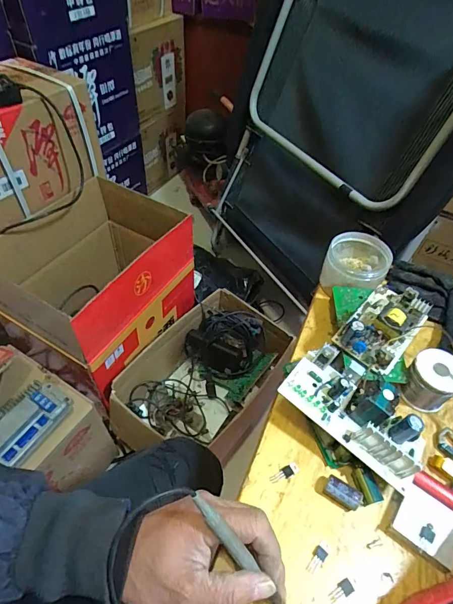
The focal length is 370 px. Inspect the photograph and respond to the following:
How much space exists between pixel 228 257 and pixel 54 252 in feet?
1.823

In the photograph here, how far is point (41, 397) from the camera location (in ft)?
2.071

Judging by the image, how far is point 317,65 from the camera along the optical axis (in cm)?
82.9

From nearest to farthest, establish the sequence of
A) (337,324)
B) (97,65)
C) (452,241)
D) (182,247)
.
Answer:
1. (337,324)
2. (182,247)
3. (97,65)
4. (452,241)

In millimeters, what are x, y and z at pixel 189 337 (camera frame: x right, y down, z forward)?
(-95, 92, 969)

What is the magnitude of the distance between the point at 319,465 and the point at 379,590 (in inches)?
4.16

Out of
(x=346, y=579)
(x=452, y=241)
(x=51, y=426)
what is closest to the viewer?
(x=346, y=579)

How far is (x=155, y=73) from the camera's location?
49.94 inches

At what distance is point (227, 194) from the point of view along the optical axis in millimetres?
1092

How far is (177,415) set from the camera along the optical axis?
2.937 feet

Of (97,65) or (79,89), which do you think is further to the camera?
(97,65)

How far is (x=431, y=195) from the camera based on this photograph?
628 mm

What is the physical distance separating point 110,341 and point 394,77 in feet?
2.486

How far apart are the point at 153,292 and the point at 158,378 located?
8.96 inches

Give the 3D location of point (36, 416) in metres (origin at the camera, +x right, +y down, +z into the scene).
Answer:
(-0.316, 0.190, 0.620)

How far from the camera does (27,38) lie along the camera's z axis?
31.93 inches

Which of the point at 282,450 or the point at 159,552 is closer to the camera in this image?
the point at 159,552

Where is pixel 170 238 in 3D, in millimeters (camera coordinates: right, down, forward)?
(-120, -137, 805)

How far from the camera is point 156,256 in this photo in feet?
2.591

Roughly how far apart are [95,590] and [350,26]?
3.192 ft

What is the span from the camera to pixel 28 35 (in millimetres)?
806

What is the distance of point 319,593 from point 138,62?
1357 millimetres

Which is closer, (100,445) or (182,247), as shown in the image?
(100,445)
